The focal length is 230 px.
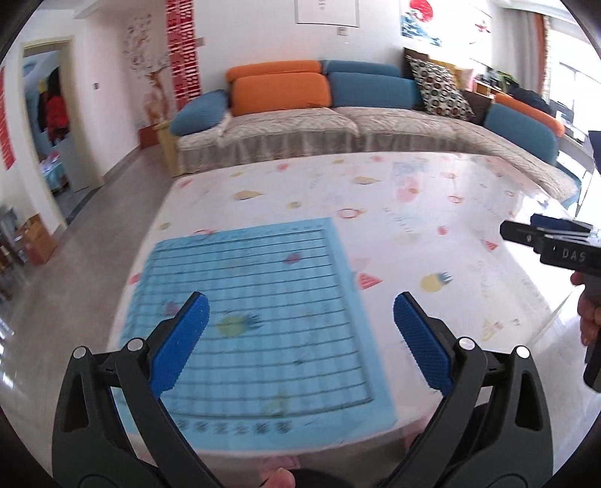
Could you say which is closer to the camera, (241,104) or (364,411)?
(364,411)

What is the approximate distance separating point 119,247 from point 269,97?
4.654 feet

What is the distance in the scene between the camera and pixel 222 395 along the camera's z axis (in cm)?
19.4

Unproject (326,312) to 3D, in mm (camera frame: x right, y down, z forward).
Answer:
(31, 97, 275)

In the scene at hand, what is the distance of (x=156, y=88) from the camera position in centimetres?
234.7

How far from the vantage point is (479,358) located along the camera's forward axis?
0.173 feet

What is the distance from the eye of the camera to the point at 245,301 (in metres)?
0.292

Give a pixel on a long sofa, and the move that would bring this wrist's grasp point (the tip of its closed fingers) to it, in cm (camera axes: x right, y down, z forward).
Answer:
[338,125], offset (19.6, -62.0, 100.9)

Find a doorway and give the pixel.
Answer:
(53,112)

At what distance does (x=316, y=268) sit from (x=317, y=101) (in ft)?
5.210

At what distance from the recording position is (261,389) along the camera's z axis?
0.202 m

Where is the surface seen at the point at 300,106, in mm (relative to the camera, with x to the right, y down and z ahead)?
(-13, -929, 1513)

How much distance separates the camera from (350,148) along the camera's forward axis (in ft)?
3.936

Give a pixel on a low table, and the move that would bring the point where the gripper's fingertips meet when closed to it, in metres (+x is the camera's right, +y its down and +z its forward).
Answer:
(412, 209), offset (0.228, -0.085, 0.307)

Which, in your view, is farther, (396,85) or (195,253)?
(396,85)

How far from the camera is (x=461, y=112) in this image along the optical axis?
1.505 meters

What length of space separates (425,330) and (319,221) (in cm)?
34.8

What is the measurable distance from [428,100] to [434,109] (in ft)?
0.366

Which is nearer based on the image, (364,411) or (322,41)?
(364,411)

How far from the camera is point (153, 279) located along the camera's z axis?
1.054 ft

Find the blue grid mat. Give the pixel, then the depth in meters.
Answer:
[262,285], 0.313 meters

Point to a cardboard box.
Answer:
(35, 239)

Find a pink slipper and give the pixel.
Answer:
[287, 462]
